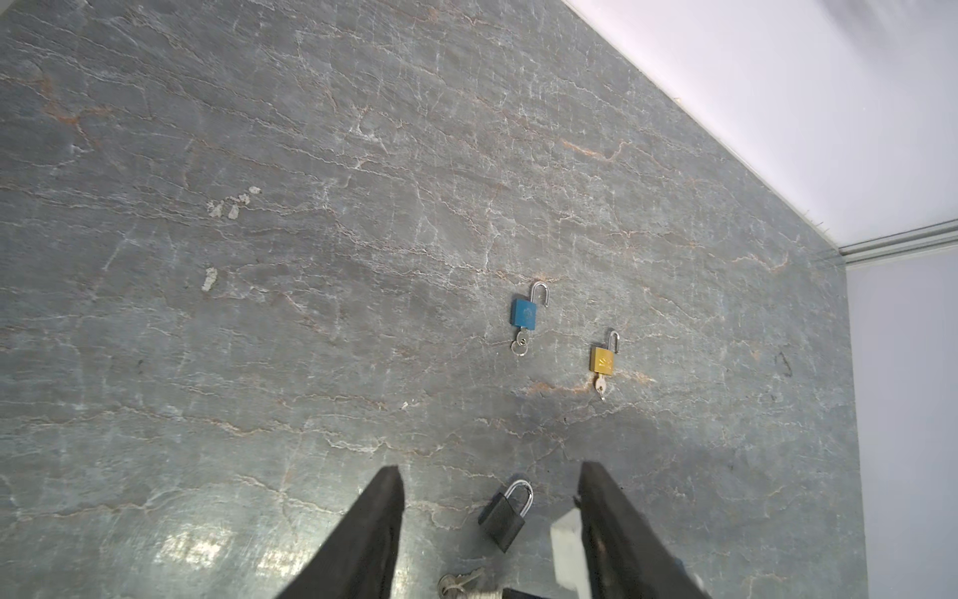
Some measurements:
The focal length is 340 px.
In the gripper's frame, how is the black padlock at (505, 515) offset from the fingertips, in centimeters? right: 2, down: 19 and forward: 11
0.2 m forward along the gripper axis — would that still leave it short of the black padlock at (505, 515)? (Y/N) N
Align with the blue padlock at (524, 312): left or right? right
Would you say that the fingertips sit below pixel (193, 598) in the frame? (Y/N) N
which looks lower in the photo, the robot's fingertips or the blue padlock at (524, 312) the robot's fingertips
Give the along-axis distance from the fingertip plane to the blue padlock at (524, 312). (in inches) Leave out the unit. 9
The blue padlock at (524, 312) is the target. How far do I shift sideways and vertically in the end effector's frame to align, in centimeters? right: 4 and down: 7
